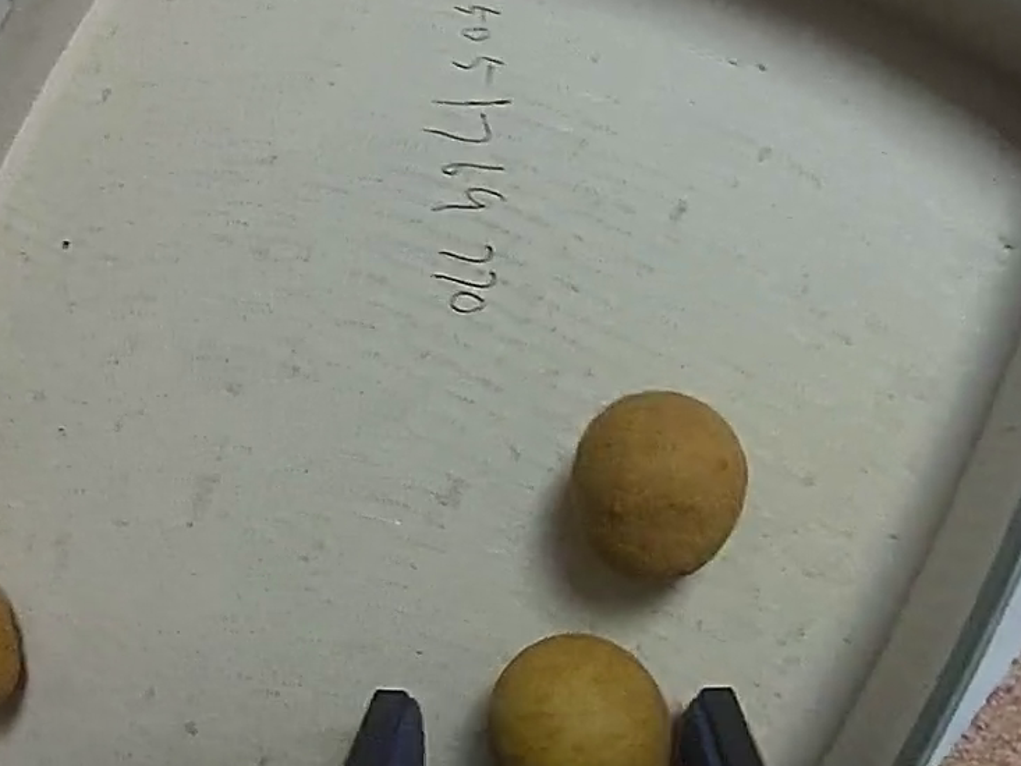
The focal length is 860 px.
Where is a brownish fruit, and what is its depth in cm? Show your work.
Pixel: (658, 477)
Endpoints: (659, 392), (659, 578)
Apparent size = 578 - 392 = 186 px
Actual size ≈ 2.5 cm
Distance = focal length × actual size / apparent size = 860 × 2.5 / 186 = 11.6 cm
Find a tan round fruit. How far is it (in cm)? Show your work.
Pixel: (581, 722)
Endpoints: (490, 730), (669, 730)
Apparent size = 669 - 490 = 179 px
Actual size ≈ 2.4 cm
Distance = focal length × actual size / apparent size = 860 × 2.4 / 179 = 11.5 cm
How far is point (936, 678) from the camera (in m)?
0.10
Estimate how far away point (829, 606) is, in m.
0.13
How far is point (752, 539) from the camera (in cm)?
12.8
